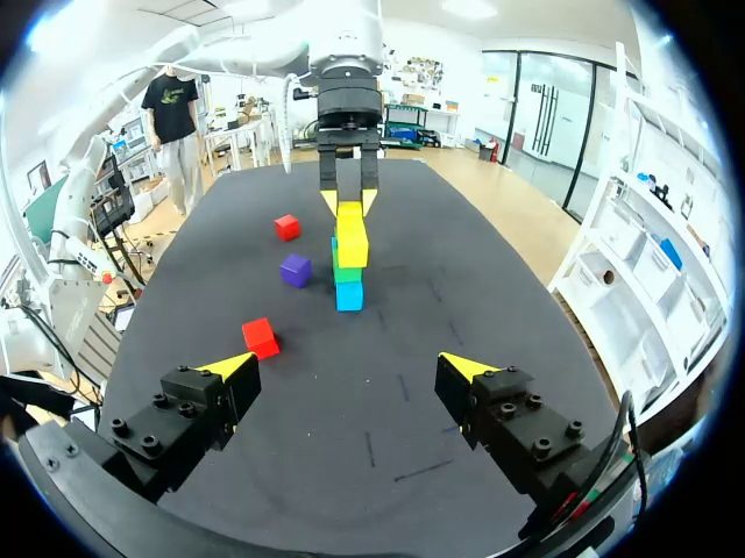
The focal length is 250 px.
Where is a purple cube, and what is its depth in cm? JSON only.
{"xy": [296, 267], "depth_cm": 31.1}
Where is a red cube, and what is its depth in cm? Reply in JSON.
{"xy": [257, 331], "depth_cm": 23.5}
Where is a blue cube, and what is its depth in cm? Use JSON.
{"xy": [350, 293], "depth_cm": 28.6}
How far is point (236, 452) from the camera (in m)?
0.162
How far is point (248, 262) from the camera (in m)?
0.363
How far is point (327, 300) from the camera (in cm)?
31.0
